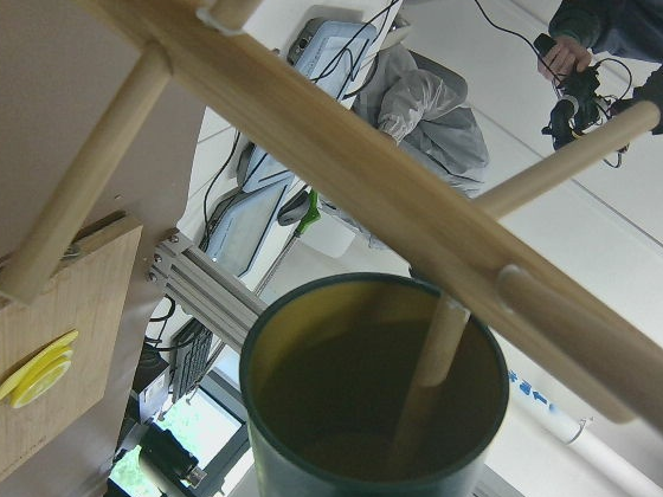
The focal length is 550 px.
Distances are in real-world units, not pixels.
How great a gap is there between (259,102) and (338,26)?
2.301 ft

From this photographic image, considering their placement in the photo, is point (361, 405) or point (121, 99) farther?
point (361, 405)

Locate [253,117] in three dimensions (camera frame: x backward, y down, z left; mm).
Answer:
(-160, -38, 22)

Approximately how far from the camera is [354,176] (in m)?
0.15

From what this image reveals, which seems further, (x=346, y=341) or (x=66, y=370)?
(x=66, y=370)

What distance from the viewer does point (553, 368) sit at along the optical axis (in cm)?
14.8

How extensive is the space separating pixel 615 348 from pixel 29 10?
292 millimetres

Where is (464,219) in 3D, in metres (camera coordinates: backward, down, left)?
(-0.148, -0.008, -0.036)

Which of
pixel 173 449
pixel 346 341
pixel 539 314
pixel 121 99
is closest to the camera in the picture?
pixel 539 314

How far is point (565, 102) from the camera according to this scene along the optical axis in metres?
0.96

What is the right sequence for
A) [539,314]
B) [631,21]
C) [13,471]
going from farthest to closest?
1. [631,21]
2. [13,471]
3. [539,314]

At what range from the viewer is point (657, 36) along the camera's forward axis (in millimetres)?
1067

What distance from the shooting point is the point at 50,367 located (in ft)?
1.58

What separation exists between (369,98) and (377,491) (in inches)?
61.93

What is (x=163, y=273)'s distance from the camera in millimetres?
574

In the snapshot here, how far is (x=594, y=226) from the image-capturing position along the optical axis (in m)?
2.35

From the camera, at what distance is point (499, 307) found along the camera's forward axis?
14.6 centimetres

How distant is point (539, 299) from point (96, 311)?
18.56 inches

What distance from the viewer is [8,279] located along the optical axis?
130 mm

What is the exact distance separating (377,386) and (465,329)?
5.0cm

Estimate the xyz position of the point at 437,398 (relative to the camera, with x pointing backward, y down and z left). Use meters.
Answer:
(-0.175, 0.048, -0.034)

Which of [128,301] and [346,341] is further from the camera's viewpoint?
[128,301]

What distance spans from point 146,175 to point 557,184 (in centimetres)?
37.0
